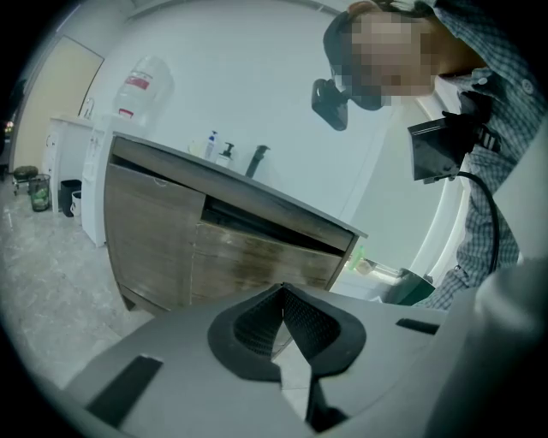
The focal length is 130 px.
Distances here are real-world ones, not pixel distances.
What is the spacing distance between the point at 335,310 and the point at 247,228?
270 millimetres

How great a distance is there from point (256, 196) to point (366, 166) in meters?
0.859

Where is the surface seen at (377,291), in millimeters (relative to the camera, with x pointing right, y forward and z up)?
(1073, 1073, -783)

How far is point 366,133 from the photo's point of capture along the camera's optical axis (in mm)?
685

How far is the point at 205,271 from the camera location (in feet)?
0.862

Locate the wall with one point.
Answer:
(282,95)

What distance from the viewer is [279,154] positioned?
68.7cm

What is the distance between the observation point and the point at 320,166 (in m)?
0.721

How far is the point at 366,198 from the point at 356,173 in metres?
0.293

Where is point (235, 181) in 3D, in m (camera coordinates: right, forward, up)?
(-0.087, 0.255, 0.076)

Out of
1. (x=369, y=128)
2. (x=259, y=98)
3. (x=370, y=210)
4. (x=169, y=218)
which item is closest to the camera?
(x=169, y=218)

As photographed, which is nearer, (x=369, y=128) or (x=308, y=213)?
(x=308, y=213)

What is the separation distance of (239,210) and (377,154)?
1.006 m

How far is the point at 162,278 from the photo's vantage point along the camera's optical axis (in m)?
0.301

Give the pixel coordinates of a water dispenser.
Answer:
(138, 86)

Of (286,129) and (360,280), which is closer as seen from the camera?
(286,129)

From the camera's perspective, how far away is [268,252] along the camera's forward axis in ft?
0.903

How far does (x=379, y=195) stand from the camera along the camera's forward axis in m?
0.917

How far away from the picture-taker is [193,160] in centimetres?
23.1
